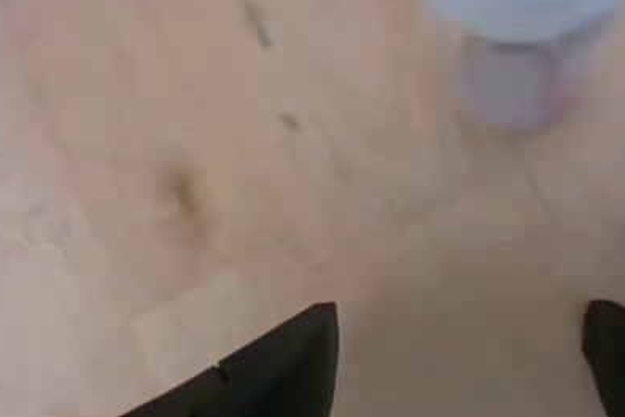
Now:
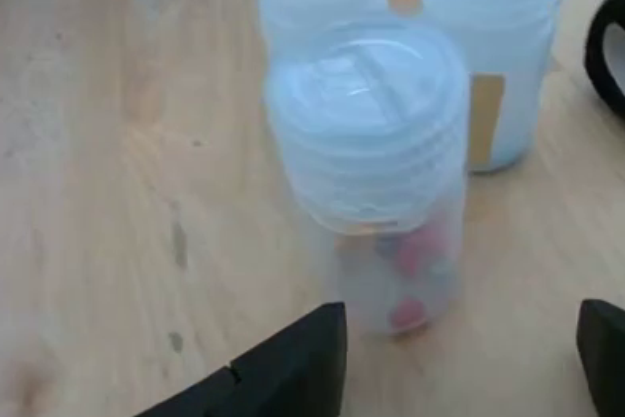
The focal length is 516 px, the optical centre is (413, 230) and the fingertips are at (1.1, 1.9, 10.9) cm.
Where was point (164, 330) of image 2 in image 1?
[275, 112]
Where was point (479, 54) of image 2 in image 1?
out of view
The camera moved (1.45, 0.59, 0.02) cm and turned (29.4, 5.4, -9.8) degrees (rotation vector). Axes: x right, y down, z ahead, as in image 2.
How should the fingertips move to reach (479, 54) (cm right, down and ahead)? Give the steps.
Match in image 1: out of view, so can't triangulate
Depth ≈ 11.9 cm
Right of the camera = (x − centre x) × depth / focal length = (479 − 413) × 11.9 / 516 = 1.5 cm
Down from the camera = (y − centre y) × depth / focal length = (54 − 230) × 11.9 / 516 = -4.1 cm
Offset = (right, down, depth) − fingertips = (1.5, -4.1, 11.9) − (1.1, 1.9, 10.9) = (0.4, -6.0, 1.0) cm
Is that point where the fingertips would close? no
